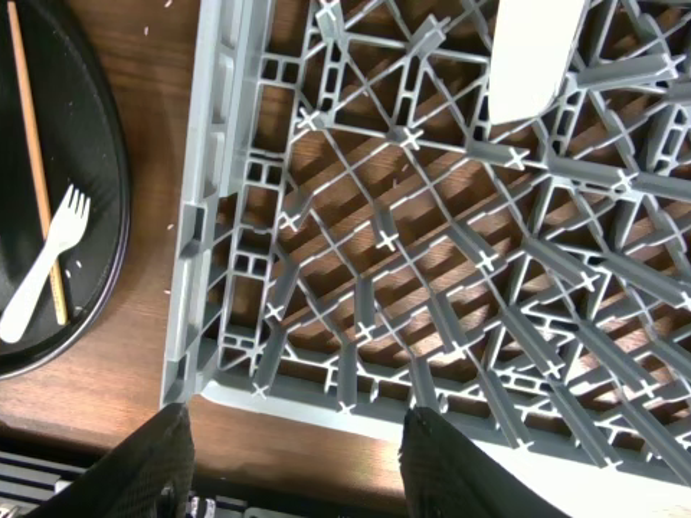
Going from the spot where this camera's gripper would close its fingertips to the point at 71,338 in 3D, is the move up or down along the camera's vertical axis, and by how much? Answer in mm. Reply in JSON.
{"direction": "down", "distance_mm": 30}

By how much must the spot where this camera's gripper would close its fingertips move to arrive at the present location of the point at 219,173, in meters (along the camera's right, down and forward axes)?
(-0.065, -0.086, 0.180)

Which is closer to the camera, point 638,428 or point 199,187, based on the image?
point 199,187

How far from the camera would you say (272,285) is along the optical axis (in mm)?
352

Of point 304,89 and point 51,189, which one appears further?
point 51,189

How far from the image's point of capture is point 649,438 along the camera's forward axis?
33.5 centimetres

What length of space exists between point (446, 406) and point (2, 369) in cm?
37.4

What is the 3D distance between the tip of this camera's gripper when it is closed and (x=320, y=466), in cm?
34.8

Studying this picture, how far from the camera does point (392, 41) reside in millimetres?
296

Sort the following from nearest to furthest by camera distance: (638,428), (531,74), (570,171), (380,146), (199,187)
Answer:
(531,74) < (199,187) < (570,171) < (380,146) < (638,428)

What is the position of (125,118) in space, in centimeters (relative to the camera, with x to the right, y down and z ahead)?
(-16.0, -10.3, 32.5)

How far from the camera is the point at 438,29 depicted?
22.3 centimetres

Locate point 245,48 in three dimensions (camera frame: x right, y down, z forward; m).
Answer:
(-0.058, -0.122, 0.264)

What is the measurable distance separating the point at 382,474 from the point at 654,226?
283mm

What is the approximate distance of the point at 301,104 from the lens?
0.312 metres

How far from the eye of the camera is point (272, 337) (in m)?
0.338

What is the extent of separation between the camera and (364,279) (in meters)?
0.342

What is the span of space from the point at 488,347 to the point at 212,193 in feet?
0.758

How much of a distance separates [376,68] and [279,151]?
8.4cm

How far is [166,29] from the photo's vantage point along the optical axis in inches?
12.14

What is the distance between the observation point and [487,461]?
0.239 ft

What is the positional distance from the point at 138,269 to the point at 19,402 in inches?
7.31

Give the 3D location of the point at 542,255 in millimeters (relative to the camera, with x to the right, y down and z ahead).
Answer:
(123, -2, 308)

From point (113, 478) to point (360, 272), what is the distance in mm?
299

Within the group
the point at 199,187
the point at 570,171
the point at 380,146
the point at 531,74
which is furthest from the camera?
the point at 380,146

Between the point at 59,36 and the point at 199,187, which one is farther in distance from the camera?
the point at 59,36

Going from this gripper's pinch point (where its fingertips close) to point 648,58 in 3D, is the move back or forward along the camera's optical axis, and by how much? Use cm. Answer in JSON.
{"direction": "forward", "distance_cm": 14.4}
